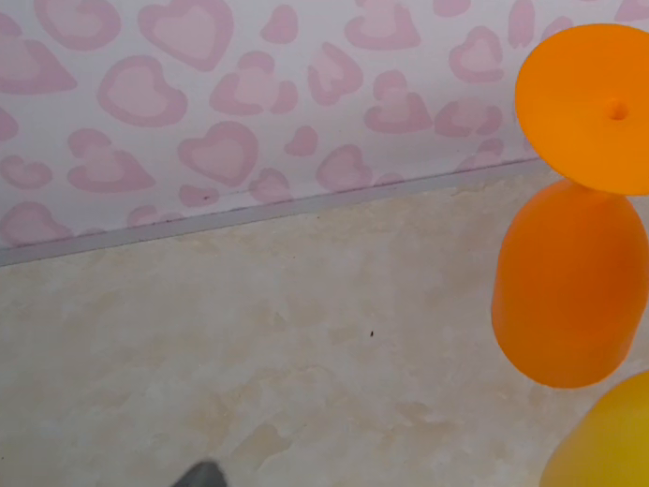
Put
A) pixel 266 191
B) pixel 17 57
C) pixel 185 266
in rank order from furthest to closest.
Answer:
1. pixel 266 191
2. pixel 185 266
3. pixel 17 57

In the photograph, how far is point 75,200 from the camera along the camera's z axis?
692 millimetres

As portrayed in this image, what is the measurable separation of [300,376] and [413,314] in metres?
0.104

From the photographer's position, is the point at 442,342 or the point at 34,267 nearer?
the point at 442,342

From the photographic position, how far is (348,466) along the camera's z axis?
1.645 feet

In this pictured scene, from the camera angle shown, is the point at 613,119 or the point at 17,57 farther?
the point at 17,57

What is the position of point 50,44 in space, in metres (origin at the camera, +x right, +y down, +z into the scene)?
(-0.217, -0.159, 0.578)

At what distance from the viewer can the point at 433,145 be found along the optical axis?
2.211 ft

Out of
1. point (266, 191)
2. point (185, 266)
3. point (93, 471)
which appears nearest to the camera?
point (93, 471)

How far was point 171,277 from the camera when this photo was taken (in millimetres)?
646

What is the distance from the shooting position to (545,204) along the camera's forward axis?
27.8 centimetres

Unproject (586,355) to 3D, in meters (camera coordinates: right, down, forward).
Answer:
(0.127, 0.052, 0.295)

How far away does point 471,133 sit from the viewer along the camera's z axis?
0.666 m

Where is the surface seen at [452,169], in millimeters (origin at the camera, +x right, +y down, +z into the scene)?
(146, -78, 700)

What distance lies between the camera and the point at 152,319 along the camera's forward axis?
0.618m

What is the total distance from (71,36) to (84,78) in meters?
0.039

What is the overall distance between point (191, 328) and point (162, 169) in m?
0.158

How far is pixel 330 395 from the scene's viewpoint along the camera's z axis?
1.773ft

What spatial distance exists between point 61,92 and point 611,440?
541 millimetres

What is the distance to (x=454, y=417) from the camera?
50.7 centimetres

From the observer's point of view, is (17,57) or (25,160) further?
(25,160)

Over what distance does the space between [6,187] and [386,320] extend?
37.3 centimetres

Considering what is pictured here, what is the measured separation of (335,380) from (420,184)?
0.225 meters
